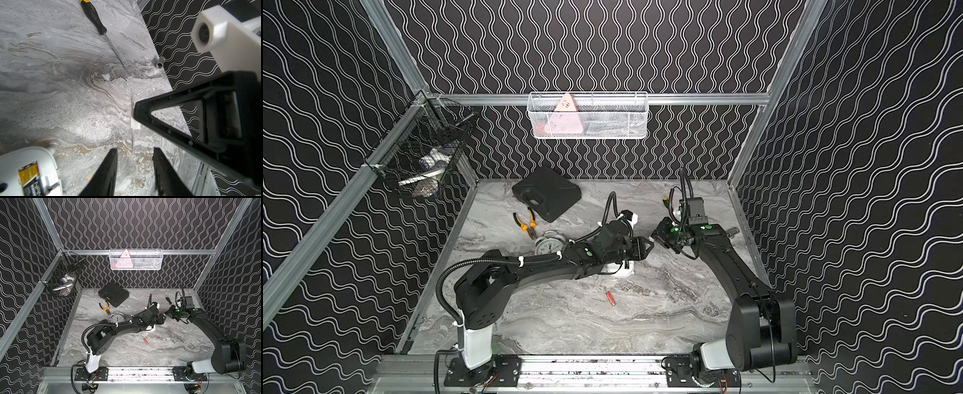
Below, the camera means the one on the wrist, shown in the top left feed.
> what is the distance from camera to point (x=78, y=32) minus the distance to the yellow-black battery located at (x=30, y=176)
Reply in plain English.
by 124 millimeters
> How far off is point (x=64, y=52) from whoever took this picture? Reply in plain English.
Point (x=64, y=52) sits about 220 millimeters away.
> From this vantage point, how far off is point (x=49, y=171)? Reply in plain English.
Estimated at 137 millimeters.
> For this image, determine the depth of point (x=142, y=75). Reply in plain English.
It's roughly 356 millimeters from the lens.
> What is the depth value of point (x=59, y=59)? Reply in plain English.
211 millimeters from the camera.
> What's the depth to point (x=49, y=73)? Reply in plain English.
I'd say 195 millimeters.
